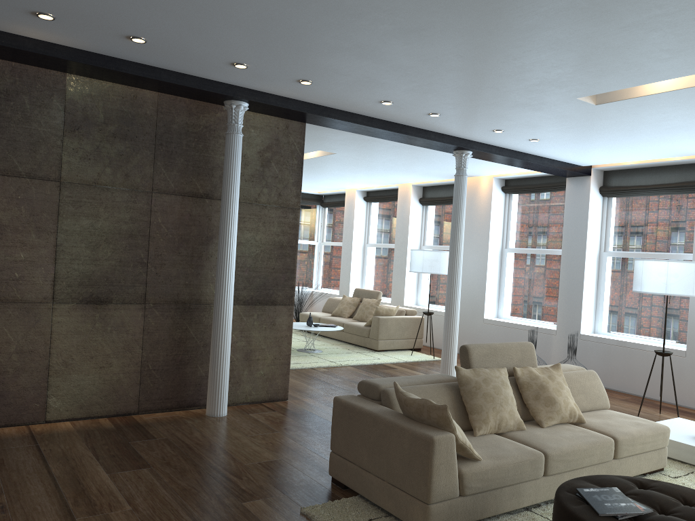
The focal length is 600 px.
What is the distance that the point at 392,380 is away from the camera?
4.19 m

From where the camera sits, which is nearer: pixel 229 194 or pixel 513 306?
pixel 229 194

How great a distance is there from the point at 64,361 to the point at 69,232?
1.08m

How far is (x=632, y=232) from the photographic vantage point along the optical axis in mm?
8258

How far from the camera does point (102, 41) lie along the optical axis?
4.39 meters

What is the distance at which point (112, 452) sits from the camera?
4.41 m

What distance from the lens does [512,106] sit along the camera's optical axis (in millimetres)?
5457

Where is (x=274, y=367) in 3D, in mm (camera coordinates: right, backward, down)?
(-749, -6179, 1097)

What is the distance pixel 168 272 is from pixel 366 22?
297cm

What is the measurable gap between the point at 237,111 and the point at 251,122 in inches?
16.0

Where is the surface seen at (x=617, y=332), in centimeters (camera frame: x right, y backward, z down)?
(374, -834, 99)

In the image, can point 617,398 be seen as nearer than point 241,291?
No

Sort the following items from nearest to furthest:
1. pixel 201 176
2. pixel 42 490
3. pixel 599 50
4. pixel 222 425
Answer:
1. pixel 42 490
2. pixel 599 50
3. pixel 222 425
4. pixel 201 176

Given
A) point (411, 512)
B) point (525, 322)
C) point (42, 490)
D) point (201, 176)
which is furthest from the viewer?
point (525, 322)

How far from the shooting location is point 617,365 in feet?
26.1

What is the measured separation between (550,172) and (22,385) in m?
6.86

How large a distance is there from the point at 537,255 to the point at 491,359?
17.5 ft

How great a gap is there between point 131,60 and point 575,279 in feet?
21.3

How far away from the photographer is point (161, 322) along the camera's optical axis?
5.49 meters

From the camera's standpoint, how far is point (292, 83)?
5158 mm

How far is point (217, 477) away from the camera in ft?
13.3

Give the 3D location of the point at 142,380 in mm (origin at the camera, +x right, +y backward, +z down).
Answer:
(-1843, -5421, 1085)

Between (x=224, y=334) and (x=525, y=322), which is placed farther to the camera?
(x=525, y=322)
